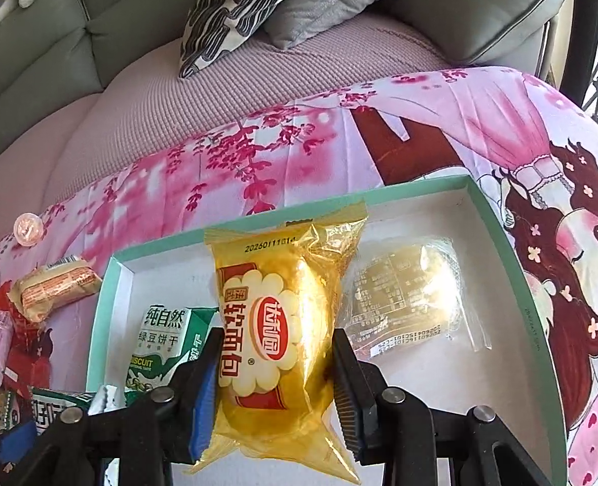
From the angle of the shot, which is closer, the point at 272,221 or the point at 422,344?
the point at 422,344

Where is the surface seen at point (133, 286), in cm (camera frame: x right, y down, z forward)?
(-14.3, 3.7, 24.1)

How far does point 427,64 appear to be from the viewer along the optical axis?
0.366 m

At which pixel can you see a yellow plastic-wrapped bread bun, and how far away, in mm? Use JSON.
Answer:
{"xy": [276, 348], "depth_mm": 92}

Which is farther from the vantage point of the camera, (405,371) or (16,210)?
(16,210)

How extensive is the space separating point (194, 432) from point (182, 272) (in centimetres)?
18.5

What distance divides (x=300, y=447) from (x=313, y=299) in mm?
51

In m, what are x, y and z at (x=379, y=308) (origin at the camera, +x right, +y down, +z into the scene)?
(0.037, 0.030, 0.137)

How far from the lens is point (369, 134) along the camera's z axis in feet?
0.908

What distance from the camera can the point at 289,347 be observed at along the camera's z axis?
9.1 cm

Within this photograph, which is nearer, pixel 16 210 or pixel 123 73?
pixel 16 210

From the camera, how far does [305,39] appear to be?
40.2 centimetres

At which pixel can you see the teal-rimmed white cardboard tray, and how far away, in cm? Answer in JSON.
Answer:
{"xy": [512, 264], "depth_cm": 15.8}

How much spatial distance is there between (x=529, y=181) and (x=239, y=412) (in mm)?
276

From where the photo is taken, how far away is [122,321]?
0.219 m

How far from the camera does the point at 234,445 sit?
0.091 meters

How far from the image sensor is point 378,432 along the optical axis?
2.67 inches

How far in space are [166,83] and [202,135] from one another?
200 millimetres

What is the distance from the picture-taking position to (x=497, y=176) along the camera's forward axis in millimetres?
226
